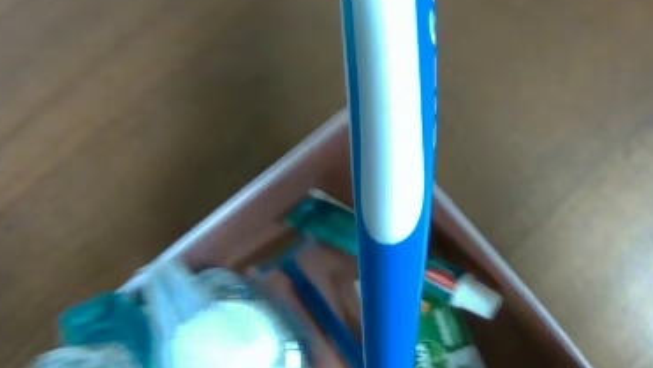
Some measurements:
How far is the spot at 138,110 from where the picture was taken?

42.3 cm

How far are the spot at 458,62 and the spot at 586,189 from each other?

12.9 cm

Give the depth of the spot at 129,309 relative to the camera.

26.9 cm

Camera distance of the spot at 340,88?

41.3 cm

